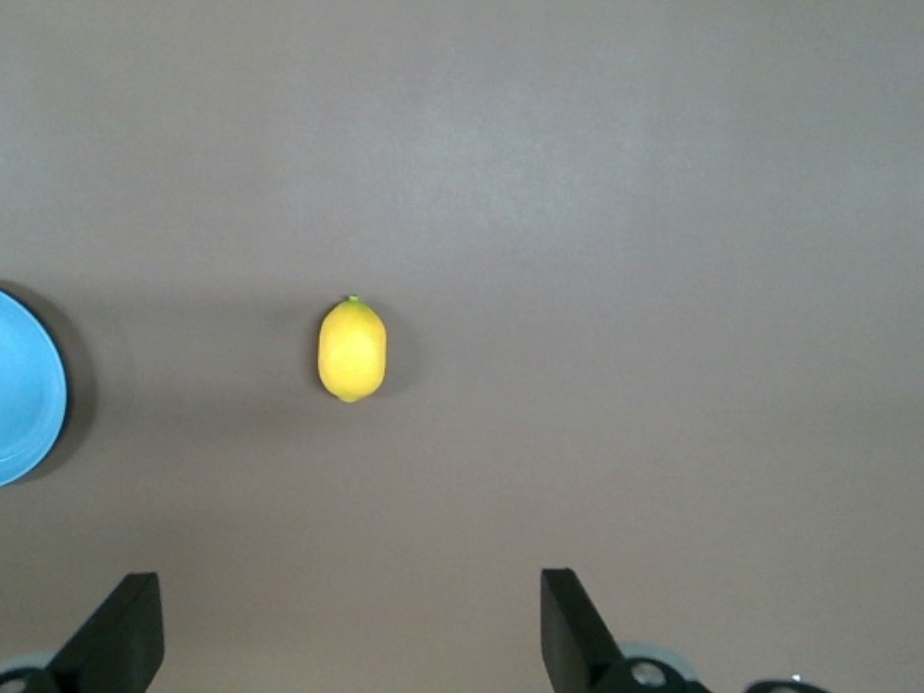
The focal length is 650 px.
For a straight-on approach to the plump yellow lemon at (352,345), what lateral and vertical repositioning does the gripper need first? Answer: Left 0.022 m, up 0.015 m.
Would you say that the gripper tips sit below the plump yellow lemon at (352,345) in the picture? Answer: Yes.
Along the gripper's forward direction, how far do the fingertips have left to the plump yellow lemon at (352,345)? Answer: 0.378 m.
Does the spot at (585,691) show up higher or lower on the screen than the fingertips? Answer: Lower.
